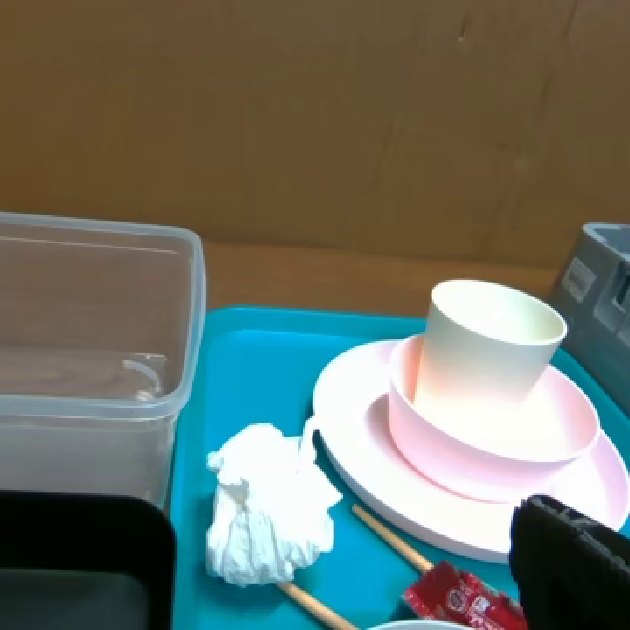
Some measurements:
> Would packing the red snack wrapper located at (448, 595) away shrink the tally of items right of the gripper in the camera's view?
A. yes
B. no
A
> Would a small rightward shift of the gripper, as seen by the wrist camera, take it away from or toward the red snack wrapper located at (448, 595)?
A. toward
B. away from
A
